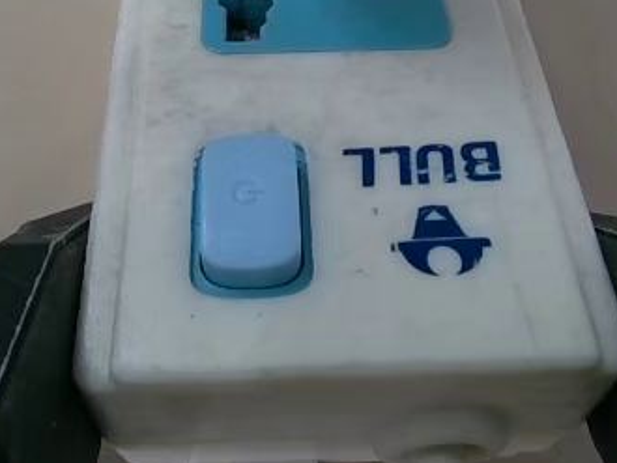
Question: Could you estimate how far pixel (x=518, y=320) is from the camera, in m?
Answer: 0.073 meters

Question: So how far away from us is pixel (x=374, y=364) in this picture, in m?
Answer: 0.070 meters

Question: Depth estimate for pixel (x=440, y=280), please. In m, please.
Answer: 0.075 meters

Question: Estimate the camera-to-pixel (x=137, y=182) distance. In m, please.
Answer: 0.079 meters

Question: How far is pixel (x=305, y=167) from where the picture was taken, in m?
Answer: 0.080 meters

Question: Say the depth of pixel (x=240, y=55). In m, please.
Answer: 0.088 meters

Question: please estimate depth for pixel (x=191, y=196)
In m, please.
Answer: 0.078 meters

